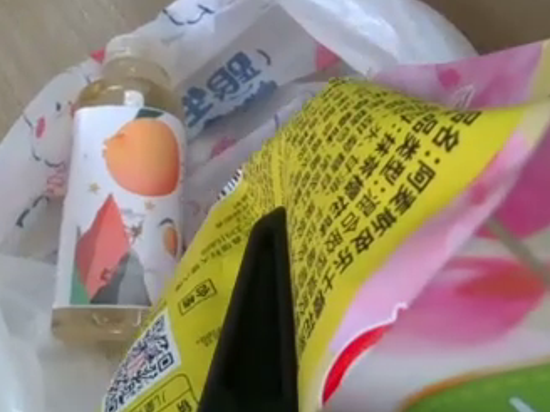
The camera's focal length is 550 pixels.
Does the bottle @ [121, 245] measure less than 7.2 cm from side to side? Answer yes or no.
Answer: yes
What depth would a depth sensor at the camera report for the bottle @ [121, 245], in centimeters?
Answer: around 26.8 cm
